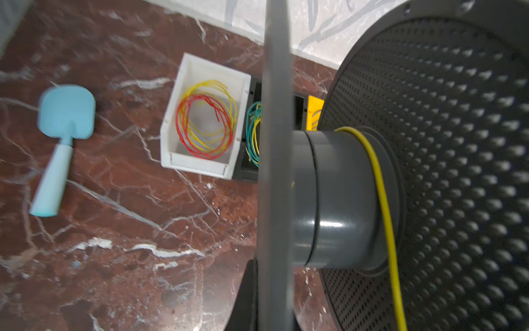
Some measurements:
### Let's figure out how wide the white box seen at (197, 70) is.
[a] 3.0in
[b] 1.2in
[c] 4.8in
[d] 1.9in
c

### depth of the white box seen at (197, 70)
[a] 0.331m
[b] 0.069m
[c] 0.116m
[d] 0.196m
a

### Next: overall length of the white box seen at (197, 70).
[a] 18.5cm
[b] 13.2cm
a

